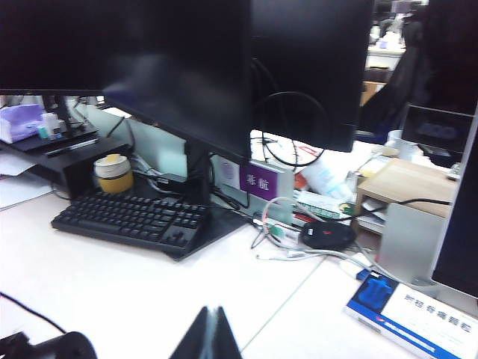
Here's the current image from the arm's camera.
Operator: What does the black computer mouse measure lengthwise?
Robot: 11.2 centimetres.
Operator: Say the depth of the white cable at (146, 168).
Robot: 104.0 centimetres.
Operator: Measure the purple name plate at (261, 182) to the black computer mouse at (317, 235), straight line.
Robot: 16.7 centimetres.
